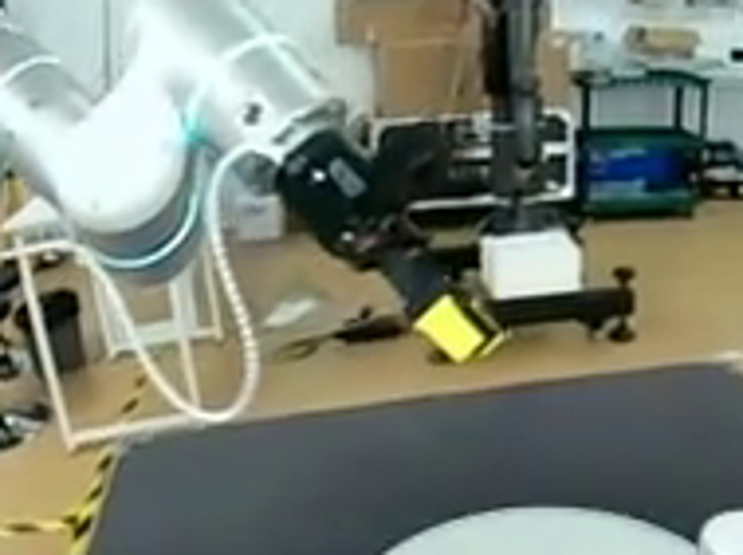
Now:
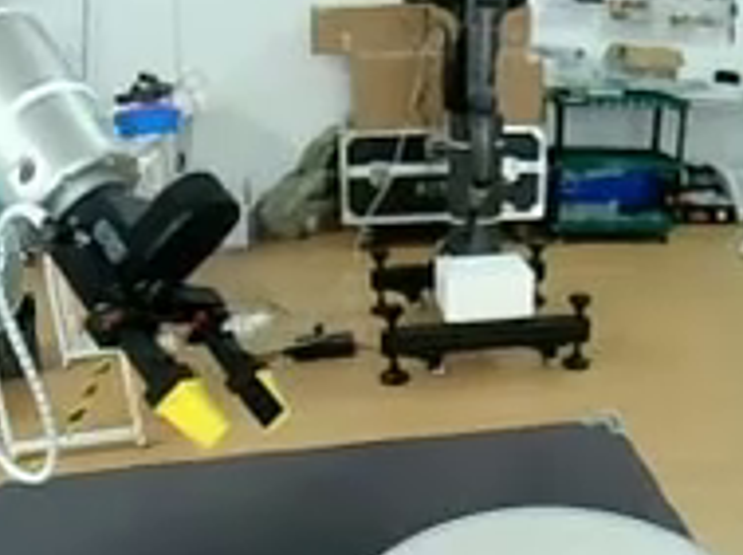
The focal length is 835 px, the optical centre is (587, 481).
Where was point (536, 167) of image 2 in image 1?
[565, 148]
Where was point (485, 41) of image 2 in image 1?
[525, 25]
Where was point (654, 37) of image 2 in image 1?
[671, 18]
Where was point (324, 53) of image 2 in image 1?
[348, 44]
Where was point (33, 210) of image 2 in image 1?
[267, 148]
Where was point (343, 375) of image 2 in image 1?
[394, 357]
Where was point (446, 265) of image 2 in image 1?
[492, 245]
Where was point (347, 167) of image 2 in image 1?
hidden
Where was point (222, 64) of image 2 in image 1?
hidden
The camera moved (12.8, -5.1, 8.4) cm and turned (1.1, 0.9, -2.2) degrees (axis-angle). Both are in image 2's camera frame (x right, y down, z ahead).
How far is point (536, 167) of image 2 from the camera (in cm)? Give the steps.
Match in image 1: (565, 148)
Lens distortion: too large to triangulate
Estimated depth: about 365.9 cm
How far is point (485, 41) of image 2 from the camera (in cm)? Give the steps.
Match in image 1: (525, 25)
Lens distortion: too large to triangulate
Estimated depth: about 223.5 cm
